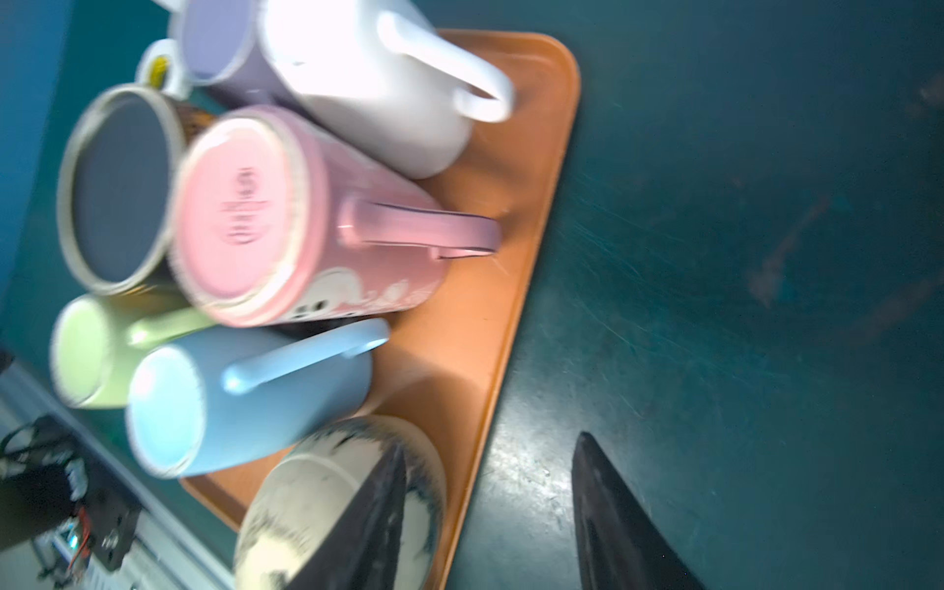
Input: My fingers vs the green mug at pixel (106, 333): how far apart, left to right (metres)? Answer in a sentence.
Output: Centering the tool tip on the green mug at pixel (106, 333) calls for a sideways translation of 0.201 metres to the left.
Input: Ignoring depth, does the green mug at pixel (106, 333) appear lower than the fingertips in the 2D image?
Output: No.
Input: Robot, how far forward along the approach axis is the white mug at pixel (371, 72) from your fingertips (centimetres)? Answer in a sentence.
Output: Along where the gripper points, the separation between its tips and the white mug at pixel (371, 72) is 11.6 centimetres.
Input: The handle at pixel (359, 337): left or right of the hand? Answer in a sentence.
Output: Relative to the gripper, the handle at pixel (359, 337) is on the left.
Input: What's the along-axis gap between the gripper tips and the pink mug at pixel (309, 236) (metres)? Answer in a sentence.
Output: The pink mug at pixel (309, 236) lies ahead of the gripper tips, along the gripper axis, by 0.053 metres.
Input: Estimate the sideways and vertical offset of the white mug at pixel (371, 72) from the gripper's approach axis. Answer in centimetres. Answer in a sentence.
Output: In the end effector's frame, pointing the fingers straight at the white mug at pixel (371, 72) calls for a shift of 4.9 centimetres to the left and 9.8 centimetres up.
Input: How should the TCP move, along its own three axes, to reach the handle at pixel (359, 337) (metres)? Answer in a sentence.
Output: The fingertips will meet the handle at pixel (359, 337) after a gripper-frame move of 0.069 metres to the left, 0.029 metres down and 0.097 metres forward.
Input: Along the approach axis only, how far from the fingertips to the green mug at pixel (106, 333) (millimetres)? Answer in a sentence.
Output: Counting only the direction the gripper points, the green mug at pixel (106, 333) is ahead of the jaw tips by 83 millimetres.
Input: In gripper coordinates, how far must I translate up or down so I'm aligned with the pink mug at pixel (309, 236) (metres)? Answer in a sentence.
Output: The gripper's vertical error to the pink mug at pixel (309, 236), expressed in its own frame, is 0.045 metres up.
